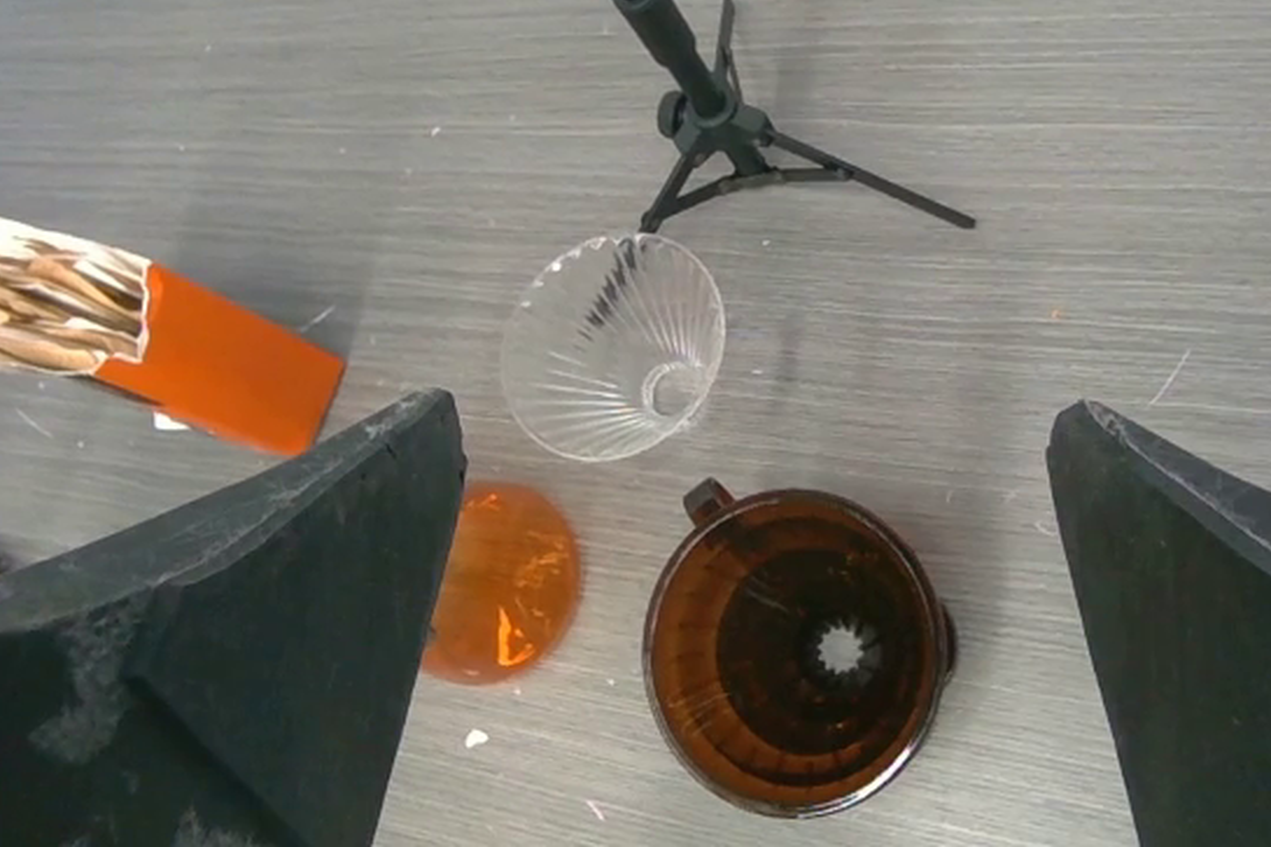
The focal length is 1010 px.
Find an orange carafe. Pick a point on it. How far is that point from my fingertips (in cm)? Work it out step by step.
Where the fingertips would meet: pixel (753, 422), depth ~ 14.9 cm
Orange carafe: pixel (507, 600), depth ~ 45.8 cm
Ahead = object depth - fingertip depth = 45.8 - 14.9 = 30.9 cm
Right of the fingertips ~ -11.8 cm
Down from the fingertips ~ 11.9 cm
Total distance = sqrt(ahead**2 + right**2 + down**2) = sqrt(30.9**2 + (-11.8)**2 + 11.9**2) = 35.2 cm
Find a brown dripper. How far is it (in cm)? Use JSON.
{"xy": [796, 635], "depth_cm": 41.5}
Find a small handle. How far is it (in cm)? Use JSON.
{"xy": [707, 498], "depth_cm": 37.7}
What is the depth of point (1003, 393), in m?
0.433
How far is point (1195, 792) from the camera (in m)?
0.100
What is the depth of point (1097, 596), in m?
0.128
